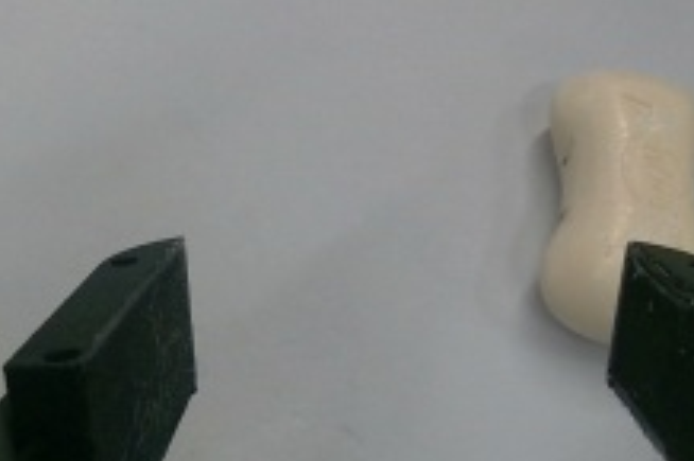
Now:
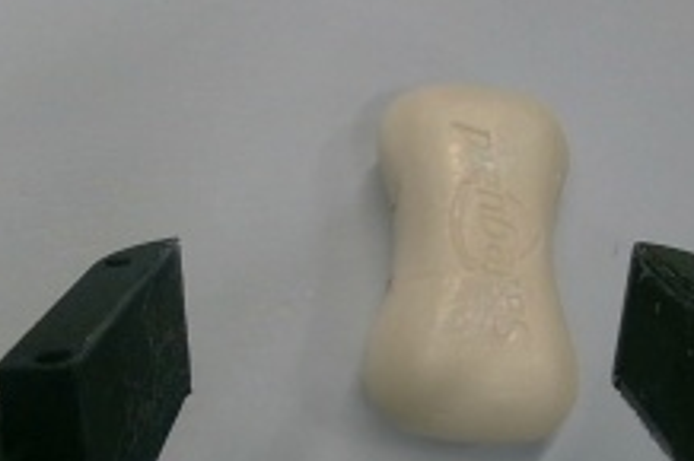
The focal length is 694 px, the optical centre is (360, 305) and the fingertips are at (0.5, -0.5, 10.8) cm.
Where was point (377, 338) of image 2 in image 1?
[555, 252]
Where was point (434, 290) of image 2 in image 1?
[609, 214]
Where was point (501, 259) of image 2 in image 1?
[662, 197]
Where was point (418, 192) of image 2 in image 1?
[592, 144]
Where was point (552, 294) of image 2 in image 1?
out of view
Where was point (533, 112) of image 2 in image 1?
[682, 94]
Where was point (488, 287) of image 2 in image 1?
[653, 217]
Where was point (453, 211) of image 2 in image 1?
[623, 158]
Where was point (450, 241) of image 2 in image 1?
[622, 180]
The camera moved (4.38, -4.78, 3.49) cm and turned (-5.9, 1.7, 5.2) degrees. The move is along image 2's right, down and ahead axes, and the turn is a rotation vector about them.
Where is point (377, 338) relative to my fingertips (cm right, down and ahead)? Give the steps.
Match in image 1: (555, 252)
Lens distortion: small
Corrected for the turn = (555, 252) rotated by (5.9, -1.7, -5.2) degrees = (527, 163)
Parallax in y = 163 − 338 = -175 px
Pixels from centre = 163 − 305 = -142 px
Depth = (focal length × move down − pixels from centre × move ahead) / parallax = (694 × (-4.78) − (-142) × 3.49) / (-175) = (-3317.32 − (-495.58)) / (-175) = -2821.74 / (-175) = 16.1 cm
Right of the camera = (x − centre x) × depth / focal length = (377 − 360) × 16.1 / 694 = 0.4 cm
Down from the camera = (y − centre y) × depth / focal length = (338 − 305) × 16.1 / 694 = 0.8 cm
Offset = (right, down, depth) − fingertips = (0.4, 0.8, 16.1) − (0.5, -0.5, 10.8) = (-0.1, 1.3, 5.3) cm
If I closed now, would that point be between the fingertips? no
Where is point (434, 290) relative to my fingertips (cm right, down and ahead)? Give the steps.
Match in image 1: (609, 214)
Lens distortion: small
Corrected for the turn = (609, 214) rotated by (5.9, -1.7, -5.2) degrees = (578, 120)
Parallax in y = 120 − 290 = -170 px
Pixels from centre = 120 − 305 = -185 px
Depth = (focal length × move down − pixels from centre × move ahead) / parallax = (694 × (-4.78) − (-185) × 3.49) / (-170) = (-3317.32 − (-645.65)) / (-170) = -2671.67 / (-170) = 15.7 cm
Right of the camera = (x − centre x) × depth / focal length = (434 − 360) × 15.7 / 694 = 1.7 cm
Down from the camera = (y − centre y) × depth / focal length = (290 − 305) × 15.7 / 694 = -0.3 cm
Offset = (right, down, depth) − fingertips = (1.7, -0.3, 15.7) − (0.5, -0.5, 10.8) = (1.2, 0.2, 4.9) cm
If I closed now, would that point be between the fingertips? no
